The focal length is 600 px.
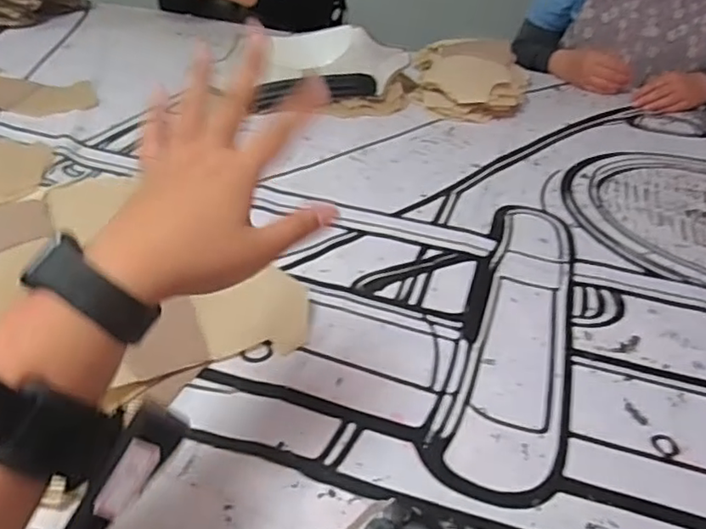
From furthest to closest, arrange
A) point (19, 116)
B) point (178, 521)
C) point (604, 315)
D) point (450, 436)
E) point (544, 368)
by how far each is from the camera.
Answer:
point (19, 116)
point (604, 315)
point (544, 368)
point (450, 436)
point (178, 521)

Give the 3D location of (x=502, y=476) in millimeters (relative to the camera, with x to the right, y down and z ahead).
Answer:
(112, 158, 460)

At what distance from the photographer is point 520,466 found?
1.536ft

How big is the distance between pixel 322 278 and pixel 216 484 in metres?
0.25

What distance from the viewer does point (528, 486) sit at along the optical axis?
454 mm

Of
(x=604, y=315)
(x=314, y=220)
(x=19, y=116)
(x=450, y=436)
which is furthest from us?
(x=19, y=116)

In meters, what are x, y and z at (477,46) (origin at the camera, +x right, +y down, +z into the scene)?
(0.244, -0.430, 1.163)

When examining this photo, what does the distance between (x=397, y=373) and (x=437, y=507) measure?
12.8 centimetres

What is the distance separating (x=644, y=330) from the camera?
1.977ft

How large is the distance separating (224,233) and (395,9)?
7.406 feet

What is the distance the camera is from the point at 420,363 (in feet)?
1.80

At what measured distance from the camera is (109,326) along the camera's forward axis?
280mm

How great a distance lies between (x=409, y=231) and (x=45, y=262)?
0.50 m

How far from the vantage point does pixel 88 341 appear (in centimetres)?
27.2

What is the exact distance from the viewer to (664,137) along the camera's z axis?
102.2 cm

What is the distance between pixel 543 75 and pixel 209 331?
40.48 inches

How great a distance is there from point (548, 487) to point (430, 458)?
3.45 inches

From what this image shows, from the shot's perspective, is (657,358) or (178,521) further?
(657,358)

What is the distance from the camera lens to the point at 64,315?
270 millimetres

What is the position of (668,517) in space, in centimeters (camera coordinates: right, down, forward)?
(22.6, 18.0, 44.3)

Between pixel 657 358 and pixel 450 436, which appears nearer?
pixel 450 436

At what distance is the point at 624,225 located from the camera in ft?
2.55

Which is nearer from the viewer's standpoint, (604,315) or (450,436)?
(450,436)
